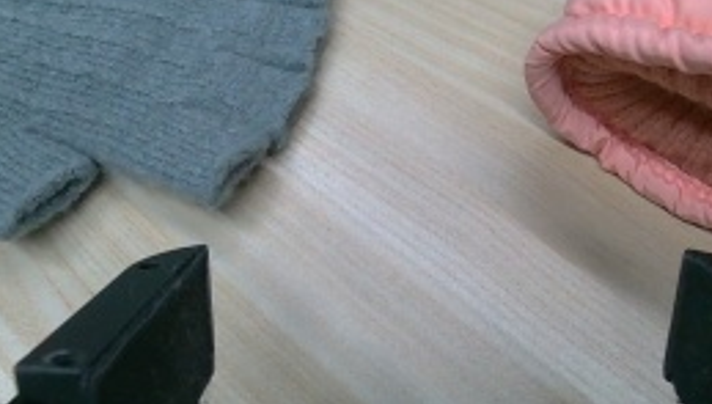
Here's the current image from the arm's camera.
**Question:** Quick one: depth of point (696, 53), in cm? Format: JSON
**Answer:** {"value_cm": 10.3}

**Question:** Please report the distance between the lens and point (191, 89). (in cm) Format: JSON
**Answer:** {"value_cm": 15.9}

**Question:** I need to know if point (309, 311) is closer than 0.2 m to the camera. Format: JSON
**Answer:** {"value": true}

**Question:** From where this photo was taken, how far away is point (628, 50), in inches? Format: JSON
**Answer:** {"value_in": 4.3}

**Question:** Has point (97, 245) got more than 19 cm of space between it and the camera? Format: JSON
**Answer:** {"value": false}

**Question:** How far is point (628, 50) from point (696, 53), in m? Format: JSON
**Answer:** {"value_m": 0.012}

